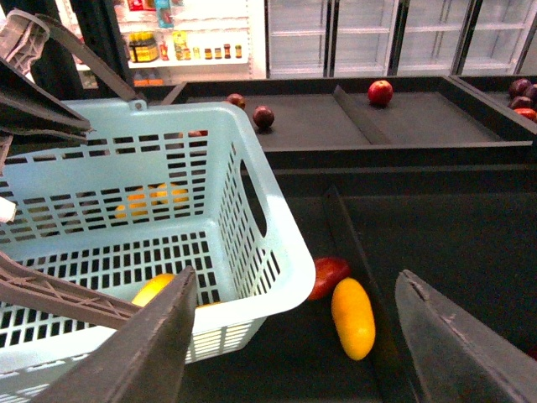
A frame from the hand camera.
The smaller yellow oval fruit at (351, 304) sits 50 cm from the camera.
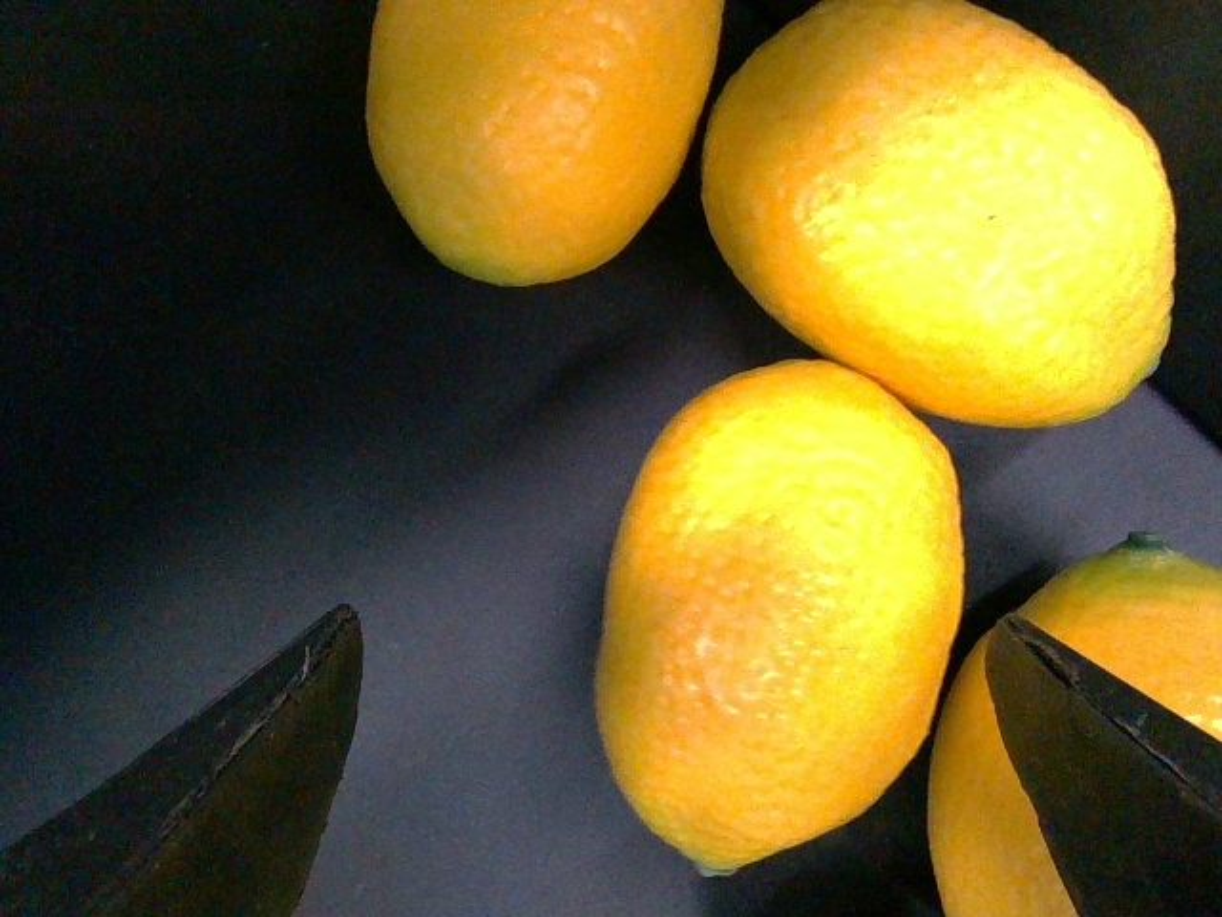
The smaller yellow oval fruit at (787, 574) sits 10 cm from the camera.
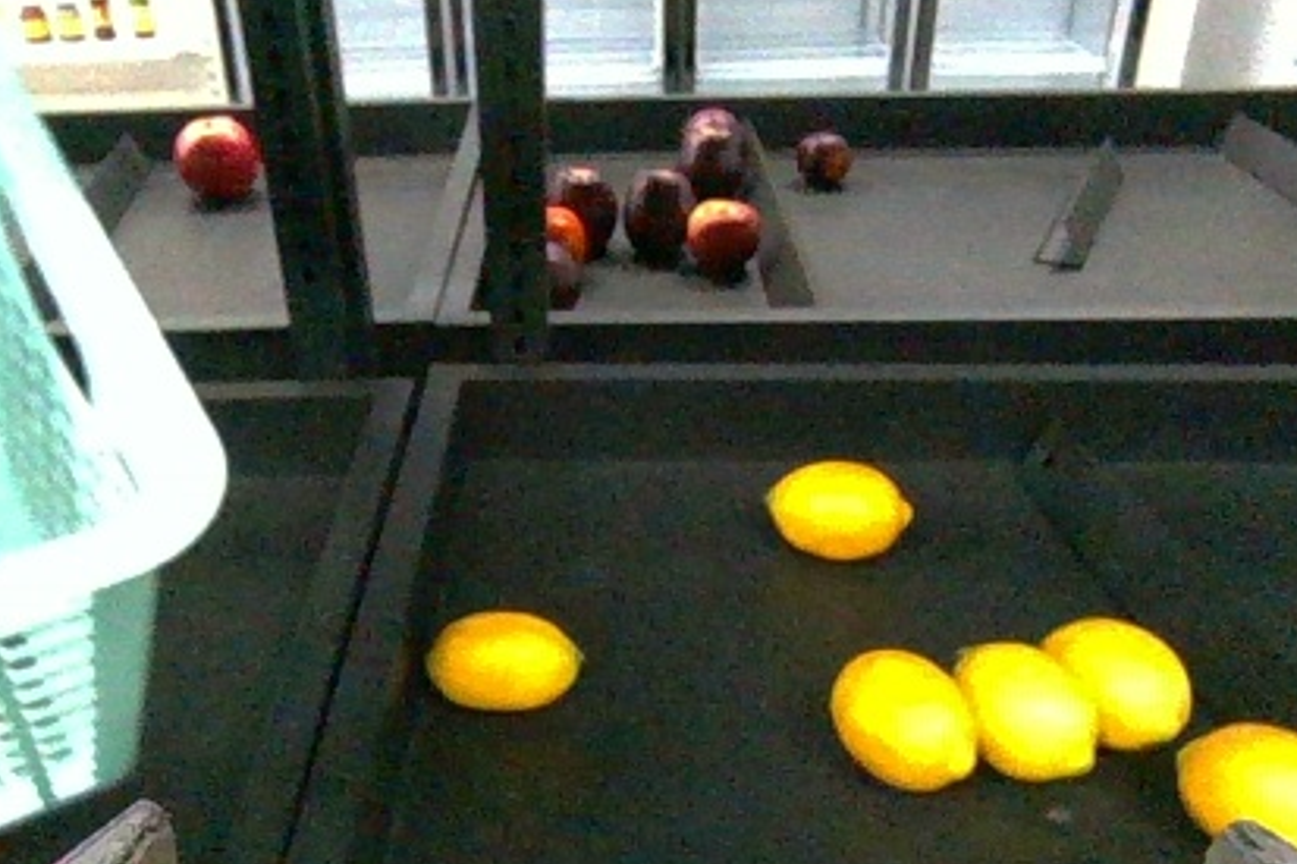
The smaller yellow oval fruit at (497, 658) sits 71 cm from the camera.
